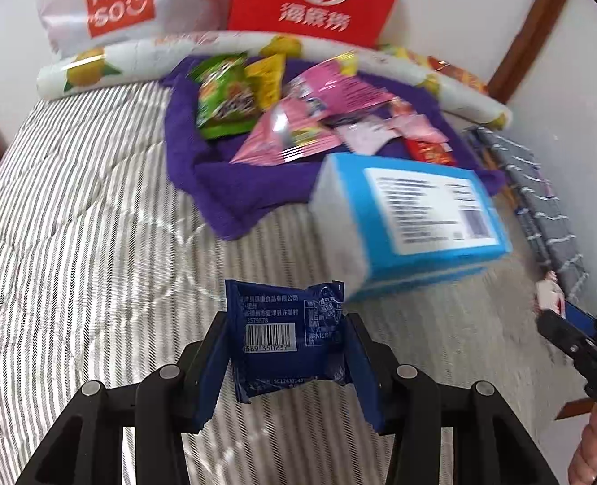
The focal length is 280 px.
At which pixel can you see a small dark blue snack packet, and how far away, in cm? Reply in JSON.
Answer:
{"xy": [288, 341], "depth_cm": 11.2}

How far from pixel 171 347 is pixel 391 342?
14.9 centimetres

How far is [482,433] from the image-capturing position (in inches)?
1.82

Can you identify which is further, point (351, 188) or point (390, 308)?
point (390, 308)

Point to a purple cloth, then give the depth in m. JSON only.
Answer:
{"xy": [211, 189], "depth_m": 0.170}

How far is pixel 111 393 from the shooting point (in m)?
0.063

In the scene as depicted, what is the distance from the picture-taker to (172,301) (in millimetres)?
161

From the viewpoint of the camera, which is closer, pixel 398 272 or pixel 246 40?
pixel 398 272

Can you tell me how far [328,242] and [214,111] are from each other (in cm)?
14.3

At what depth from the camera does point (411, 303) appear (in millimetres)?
203

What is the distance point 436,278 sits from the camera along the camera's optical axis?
0.626 feet

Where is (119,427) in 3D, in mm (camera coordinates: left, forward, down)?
(55, 57, 57)

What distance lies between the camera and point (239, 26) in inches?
11.13

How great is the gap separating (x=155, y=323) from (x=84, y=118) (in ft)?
0.846

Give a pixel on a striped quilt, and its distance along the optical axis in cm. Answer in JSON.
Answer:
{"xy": [81, 251], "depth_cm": 15.6}

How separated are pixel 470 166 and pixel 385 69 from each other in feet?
0.604

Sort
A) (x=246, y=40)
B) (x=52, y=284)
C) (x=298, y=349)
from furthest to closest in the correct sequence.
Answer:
(x=246, y=40), (x=52, y=284), (x=298, y=349)

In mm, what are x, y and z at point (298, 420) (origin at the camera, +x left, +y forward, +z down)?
(-1, 142, 107)

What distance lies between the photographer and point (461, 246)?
16.7 centimetres

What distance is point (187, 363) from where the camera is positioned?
0.257 ft
